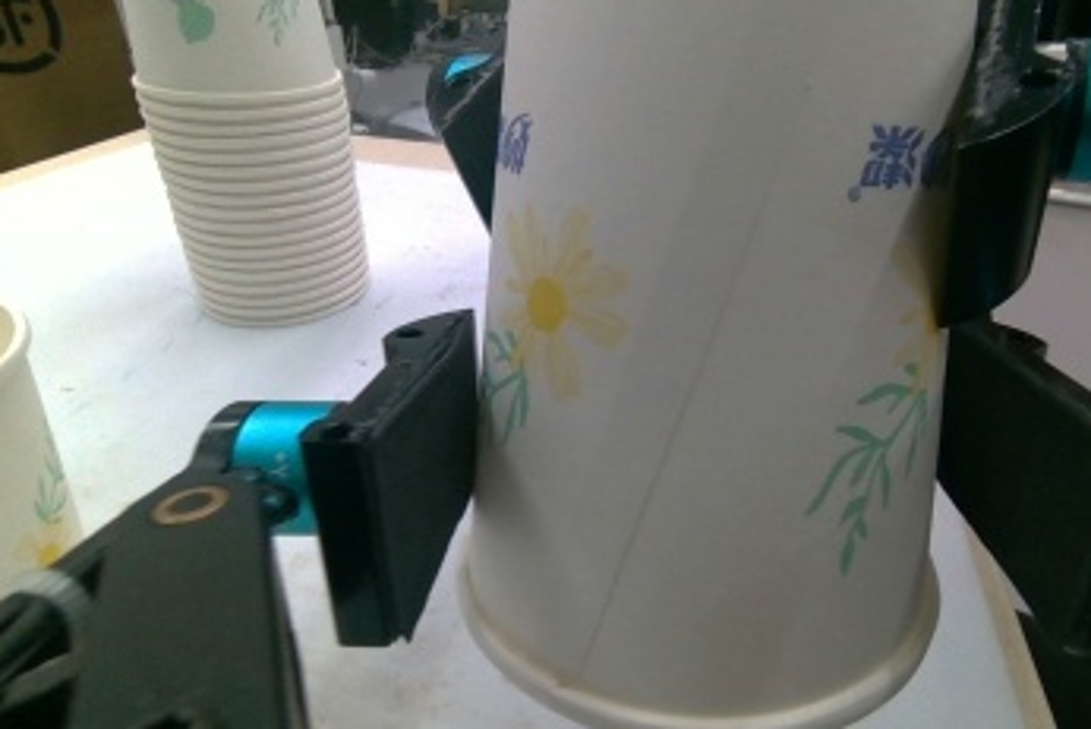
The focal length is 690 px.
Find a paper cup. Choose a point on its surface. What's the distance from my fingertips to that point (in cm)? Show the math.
Where the fingertips would meet: pixel (701, 395), depth ≈ 11.4 cm
Paper cup: pixel (701, 579), depth ≈ 7.3 cm
Forward = object depth − fingertip depth = 7.3 − 11.4 = -4.1 cm
Right of the fingertips ≈ -0.3 cm
Down from the fingertips ≈ 1.7 cm
Straight-line distance = √(forward² + right² + down²) = √((-4.1)² + (-0.3)² + 1.7²) = 4.4 cm
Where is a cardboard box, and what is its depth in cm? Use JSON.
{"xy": [55, 102], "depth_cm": 191.5}
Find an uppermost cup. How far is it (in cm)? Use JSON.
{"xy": [228, 33], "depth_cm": 23.2}
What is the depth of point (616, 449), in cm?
7.2
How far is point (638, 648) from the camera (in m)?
0.075
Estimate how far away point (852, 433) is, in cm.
7.1
